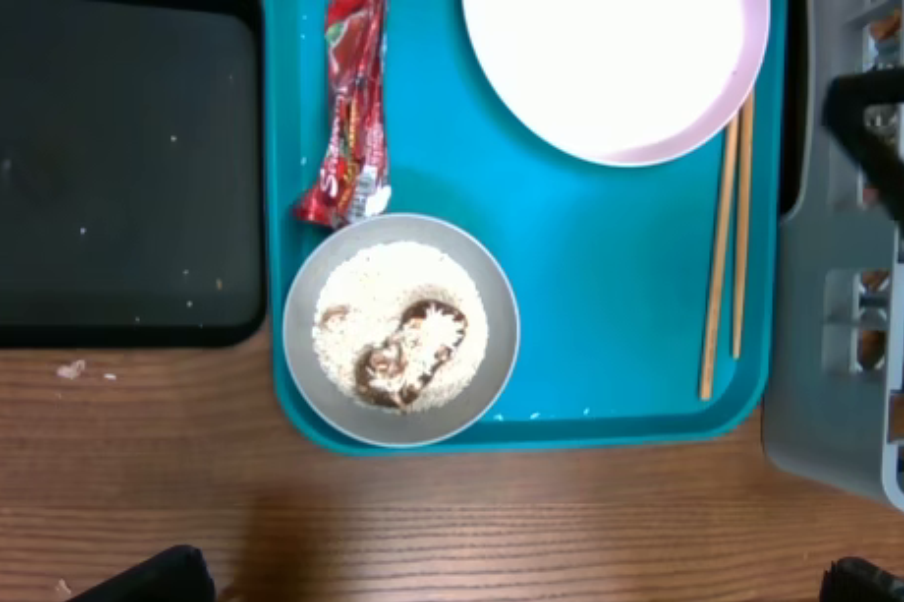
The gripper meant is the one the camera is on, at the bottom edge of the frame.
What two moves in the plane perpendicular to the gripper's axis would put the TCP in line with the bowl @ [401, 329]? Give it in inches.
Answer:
Left: 2.5 inches / down: 2.7 inches
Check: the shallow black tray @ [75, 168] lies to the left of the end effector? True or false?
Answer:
True
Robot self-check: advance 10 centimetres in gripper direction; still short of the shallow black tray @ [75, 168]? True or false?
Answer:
True
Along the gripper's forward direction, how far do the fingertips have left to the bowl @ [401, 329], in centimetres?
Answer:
24.8 centimetres
